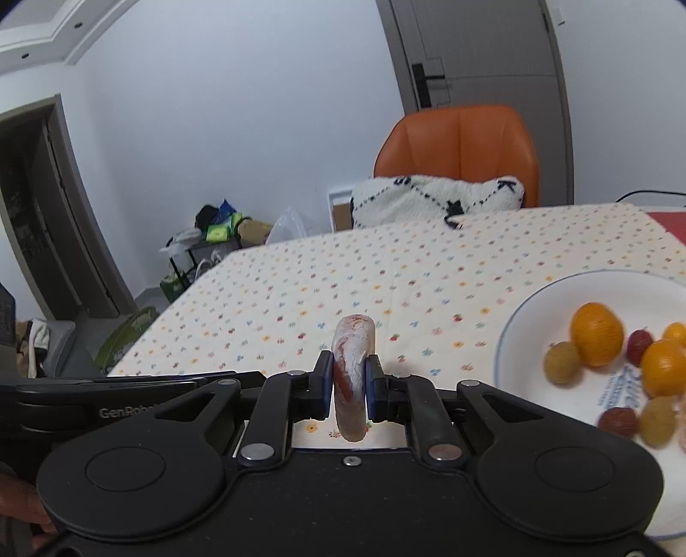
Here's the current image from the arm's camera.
- the point at 191,161 camera distance (cm): 175
- depth order the point at 275,30 vs the point at 211,101 - farther: point at 211,101
- the point at 442,51–the point at 354,432 distance (cm): 166
- point-to-point distance the point at 211,101–the point at 452,401 (cm): 201
